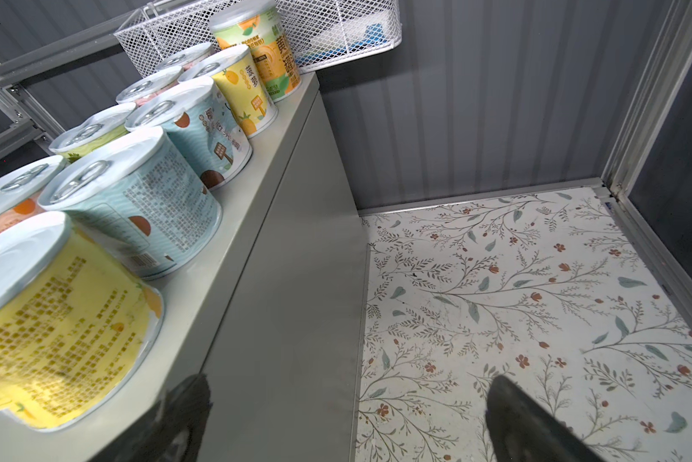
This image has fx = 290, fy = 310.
Seen from my wrist camera, is the yellow can near 59,318 above or below my line, and how far? Answer: Up 0.6 centimeters
Would the hand remain short of the yellow can near 59,318 following a 5.1 centimeters forward move along its axis? Answer: No
Exercise: find the lateral displacement from the fingertips to the yellow can near 59,318. Answer: Left 11.4 centimeters
